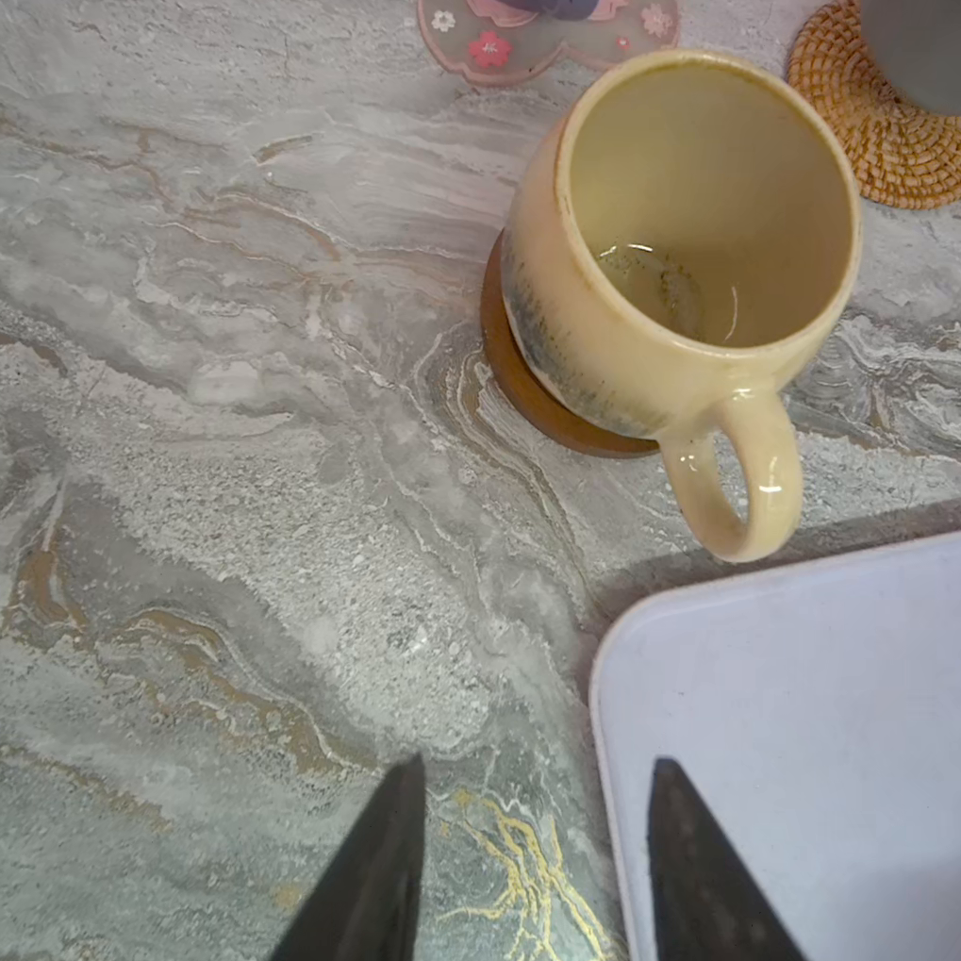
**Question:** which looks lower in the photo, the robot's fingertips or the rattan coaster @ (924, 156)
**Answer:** the robot's fingertips

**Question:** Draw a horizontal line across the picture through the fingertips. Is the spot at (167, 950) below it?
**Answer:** yep

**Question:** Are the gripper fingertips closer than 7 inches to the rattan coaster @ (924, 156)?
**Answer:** nope

